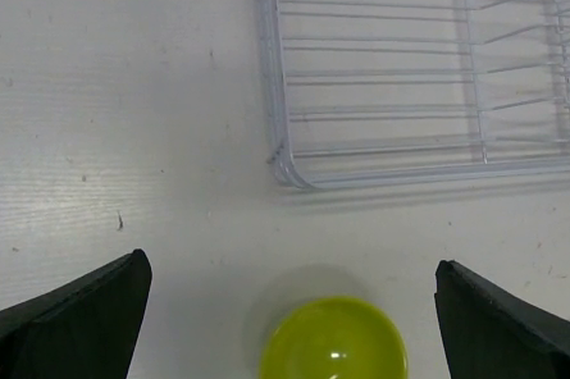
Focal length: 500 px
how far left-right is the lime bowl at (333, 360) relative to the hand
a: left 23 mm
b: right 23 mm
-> b: right 23 mm
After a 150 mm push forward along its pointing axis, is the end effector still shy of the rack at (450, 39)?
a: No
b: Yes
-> b: Yes
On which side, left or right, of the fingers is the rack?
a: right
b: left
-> a: right
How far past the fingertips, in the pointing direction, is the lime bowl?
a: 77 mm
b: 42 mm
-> a: 77 mm
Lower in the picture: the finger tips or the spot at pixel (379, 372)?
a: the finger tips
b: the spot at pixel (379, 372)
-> b: the spot at pixel (379, 372)
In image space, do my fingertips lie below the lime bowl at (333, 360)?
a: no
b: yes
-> a: no
